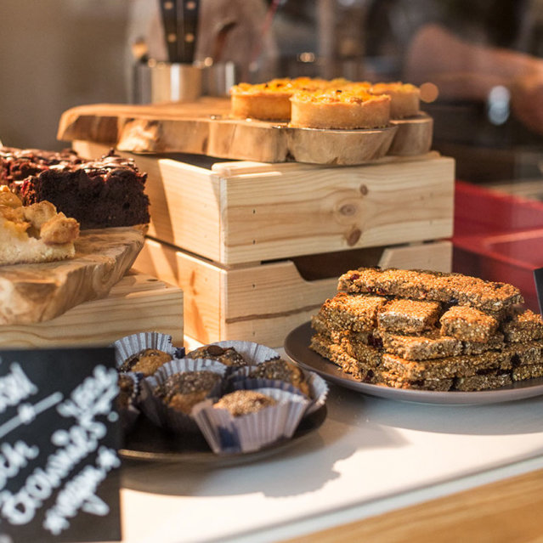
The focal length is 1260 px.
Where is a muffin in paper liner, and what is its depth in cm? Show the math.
Pixel: (251, 423)
Endpoints: (202, 432), (304, 411)
Span in pixels = sqrt((304 - 202)^2 + (432 - 411)^2) = 104 px
Actual span: about 7.6 cm
Depth = focal length * actual span / span in pixels = 1260 * 7.6 / 104 = 92.1 cm
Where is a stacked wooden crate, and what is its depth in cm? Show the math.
Pixel: (282, 231)
Endpoints: (146, 245), (452, 217)
Span in pixels = sqrt((452 - 146)^2 + (245 - 217)^2) = 307 px
Actual span: about 30.3 cm
Depth = focal length * actual span / span in pixels = 1260 * 30.3 / 307 = 124.4 cm
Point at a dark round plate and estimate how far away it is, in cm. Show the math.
Pixel: (199, 448)
Endpoints: (119, 451), (319, 426)
Span in pixels = sqrt((319 - 119)^2 + (451 - 426)^2) = 202 px
Actual span: about 15.1 cm
Depth = focal length * actual span / span in pixels = 1260 * 15.1 / 202 = 94.2 cm
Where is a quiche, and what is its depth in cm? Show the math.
Pixel: (339, 109)
Endpoints: (291, 109), (389, 110)
Span in pixels = sqrt((389 - 291)^2 + (110 - 109)^2) = 98 px
Actual span: about 9.1 cm
Depth = focal length * actual span / span in pixels = 1260 * 9.1 / 98 = 117.0 cm
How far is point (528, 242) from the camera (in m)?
1.64
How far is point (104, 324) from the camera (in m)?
1.10
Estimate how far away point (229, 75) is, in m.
1.61
